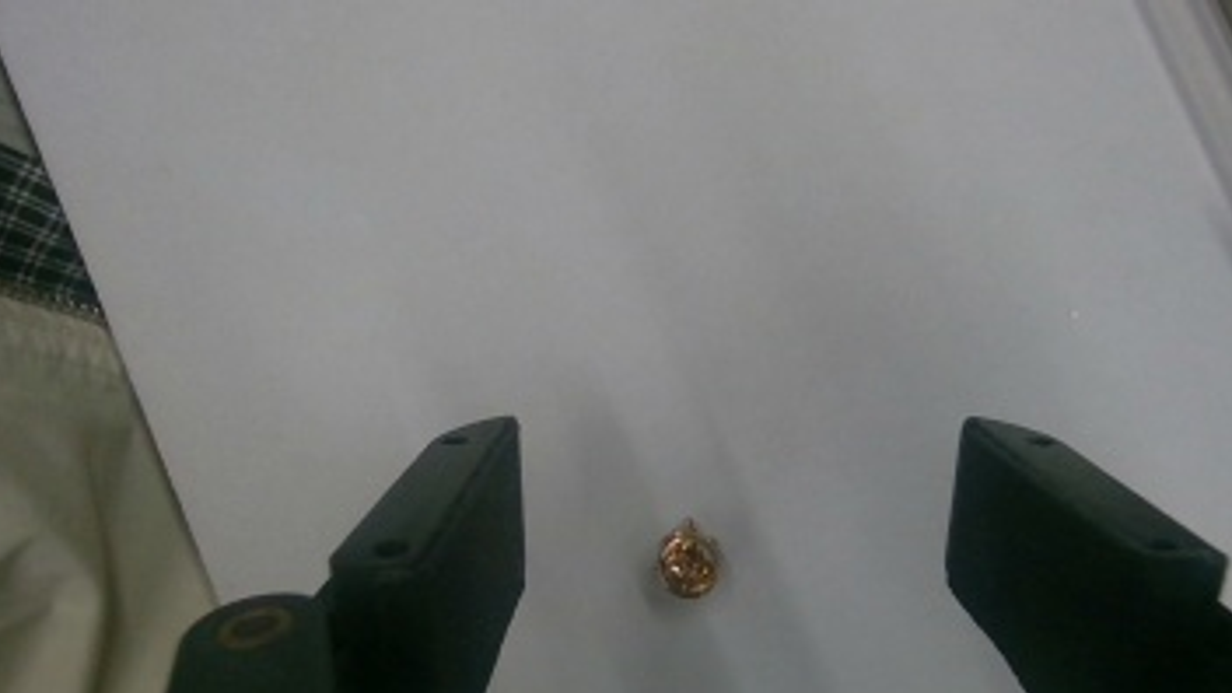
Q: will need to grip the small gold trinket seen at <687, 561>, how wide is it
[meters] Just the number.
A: 0.012
